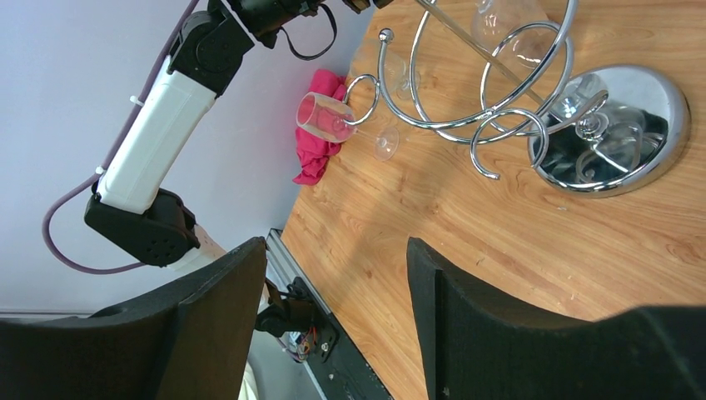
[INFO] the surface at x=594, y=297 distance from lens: 36.1 cm
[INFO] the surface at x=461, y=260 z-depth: 49.2 cm
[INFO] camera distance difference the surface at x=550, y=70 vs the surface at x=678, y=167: 11.7 cm
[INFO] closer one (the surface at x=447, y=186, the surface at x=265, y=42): the surface at x=265, y=42
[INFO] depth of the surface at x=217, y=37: 35.7 cm
